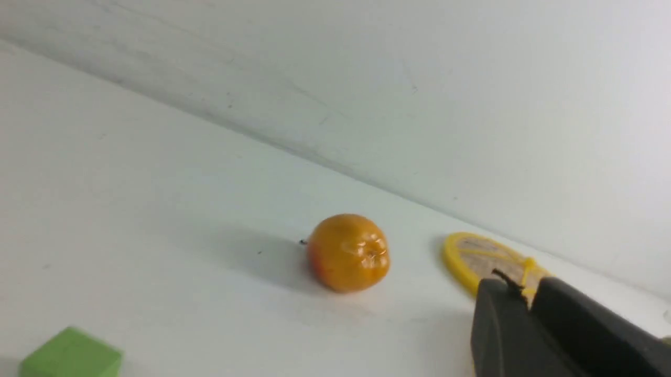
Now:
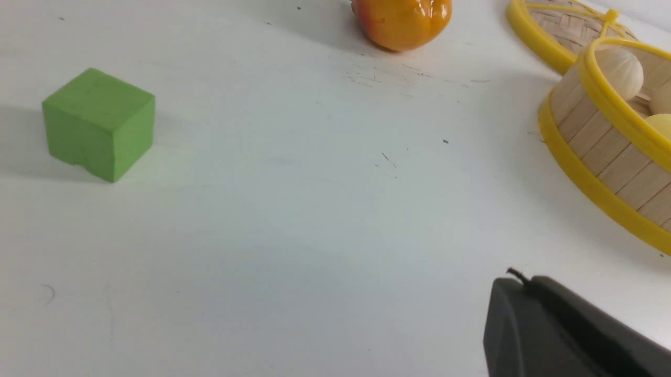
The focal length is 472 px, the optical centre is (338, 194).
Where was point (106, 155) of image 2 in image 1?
out of view
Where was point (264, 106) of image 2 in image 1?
[220, 349]
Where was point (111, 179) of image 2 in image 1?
out of view
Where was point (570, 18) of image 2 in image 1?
[495, 263]
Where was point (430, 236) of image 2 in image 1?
out of view
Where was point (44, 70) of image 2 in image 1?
[25, 315]
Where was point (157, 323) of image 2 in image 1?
out of view
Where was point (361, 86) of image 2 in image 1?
[311, 326]
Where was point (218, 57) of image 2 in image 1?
[184, 300]
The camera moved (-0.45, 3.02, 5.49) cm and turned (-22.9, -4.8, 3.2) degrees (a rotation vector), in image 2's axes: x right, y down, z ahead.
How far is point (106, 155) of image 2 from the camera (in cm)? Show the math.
Match in image 1: out of view, so can't triangulate
Estimated depth ~ 21.8 cm
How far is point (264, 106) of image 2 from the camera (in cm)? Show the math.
Match in image 1: (220, 349)
Lens distortion: small
With the camera's turn undone = (220, 349) rotated by (22.9, 4.8, -3.2) degrees = (269, 159)
Parallax in y = 159 - 106 = 53 px
Pixels from centre = 159 - 194 = -35 px
Depth = (focal length * move down - pixels from centre * move ahead) / parallax = (472 * 3.02 - (-35) * 5.49) / 53 = (1425.44 - (-192.15)) / 53 = 1617.59 / 53 = 30.5 cm
